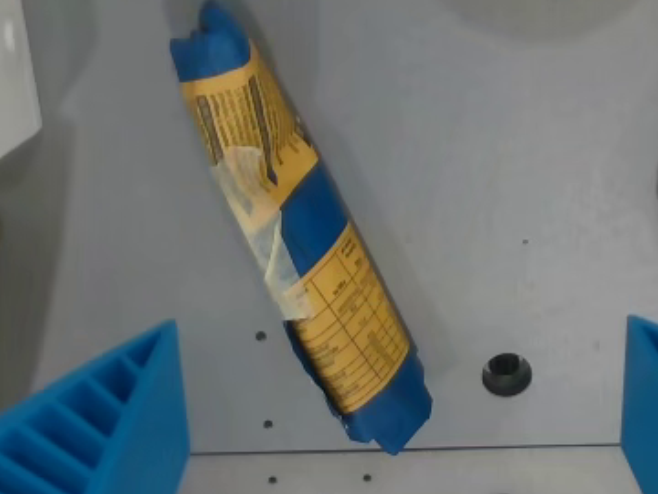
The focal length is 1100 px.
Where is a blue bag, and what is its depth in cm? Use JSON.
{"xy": [295, 225], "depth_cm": 34.2}
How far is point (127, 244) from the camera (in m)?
0.376
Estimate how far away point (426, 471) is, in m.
0.417
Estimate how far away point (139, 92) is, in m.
0.354
